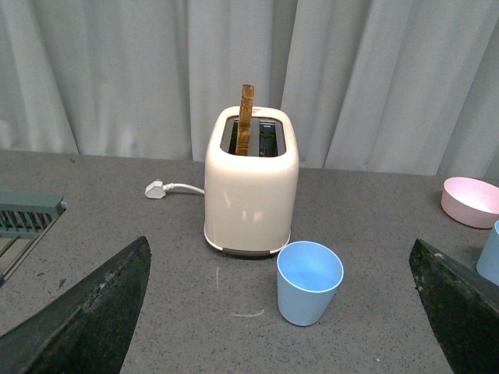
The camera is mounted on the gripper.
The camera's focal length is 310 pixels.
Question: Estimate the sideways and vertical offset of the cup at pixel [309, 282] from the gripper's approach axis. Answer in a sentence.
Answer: It's 0.070 m right and 0.244 m down in the gripper's frame.

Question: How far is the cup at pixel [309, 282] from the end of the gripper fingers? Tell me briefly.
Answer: roughly 0.335 m

